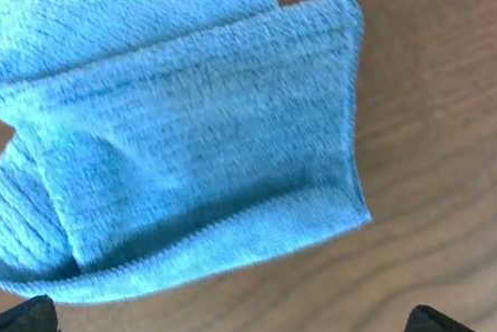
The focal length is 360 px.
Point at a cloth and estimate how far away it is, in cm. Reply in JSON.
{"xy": [172, 173], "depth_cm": 16.5}
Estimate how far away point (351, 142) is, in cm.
16.7
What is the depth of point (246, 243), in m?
0.163
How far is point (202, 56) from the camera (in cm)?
14.3
